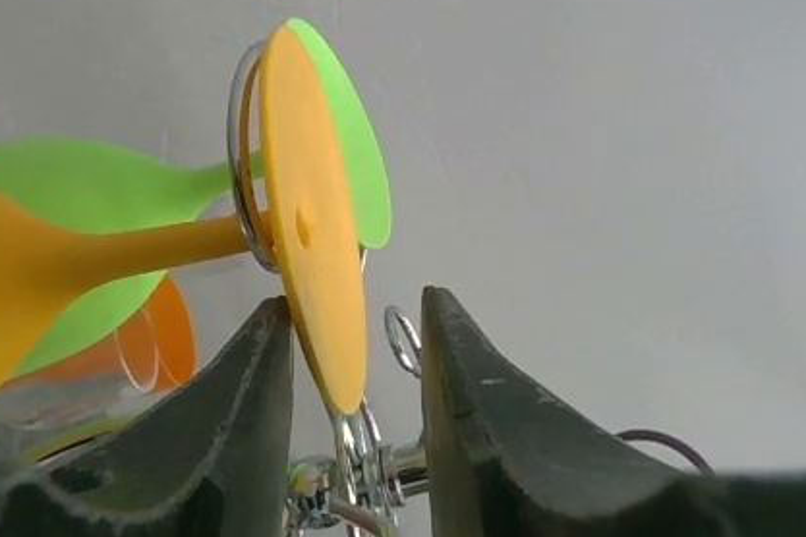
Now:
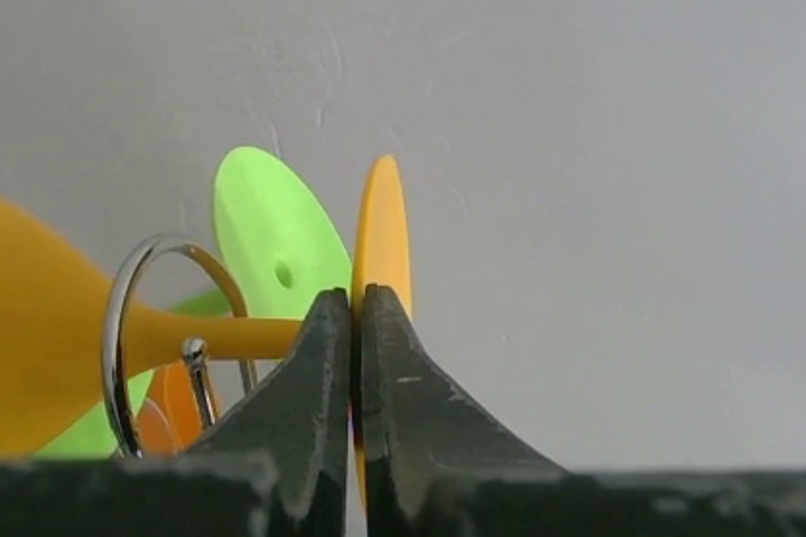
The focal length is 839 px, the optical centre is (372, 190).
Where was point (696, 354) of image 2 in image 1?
[641, 330]
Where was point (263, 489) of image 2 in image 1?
on the gripper
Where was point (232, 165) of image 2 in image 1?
[292, 34]
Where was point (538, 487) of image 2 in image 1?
on the gripper
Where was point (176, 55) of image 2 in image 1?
out of view
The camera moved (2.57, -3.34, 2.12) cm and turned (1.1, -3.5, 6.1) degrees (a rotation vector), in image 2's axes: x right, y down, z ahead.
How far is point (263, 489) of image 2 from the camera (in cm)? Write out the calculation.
Same point in image 1: it moves with the camera, so can't triangulate
Estimated depth ~ 3.6 cm
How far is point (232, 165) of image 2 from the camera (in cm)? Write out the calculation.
Same point in image 1: (292, 34)
Lens distortion: small
Without the rotation = (292, 34) rotated by (-1.1, 3.5, -6.1) degrees = (328, 58)
Disparity in y = 58 - 165 = -107 px
Pixels from centre = 58 - 190 = -132 px
Depth = (focal length * move down - pixels from centre * move ahead) / disparity = (839 * (-3.34) - (-132) * 2.12) / (-107) = (-2802.26 - (-279.84)) / (-107) = -2522.42 / (-107) = 23.6 cm
